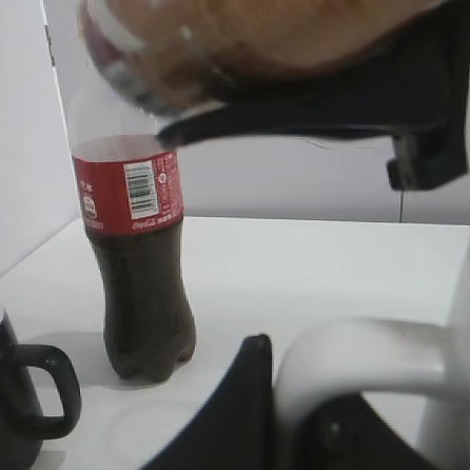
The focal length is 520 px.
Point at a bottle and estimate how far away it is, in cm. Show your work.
Location: (128, 178)
Opposite edges: (86, 232), (183, 215)
Apparent size = sqrt((183 - 86)**2 + (232 - 215)**2) = 98 px
Physical size ~ 5.8 cm
Depth = focal length * physical size / apparent size = 520 * 5.8 / 98 = 30.8 cm
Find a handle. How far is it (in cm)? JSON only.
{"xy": [43, 357], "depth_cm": 26.2}
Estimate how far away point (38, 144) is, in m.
0.558
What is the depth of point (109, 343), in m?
0.347
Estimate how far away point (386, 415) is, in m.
0.318
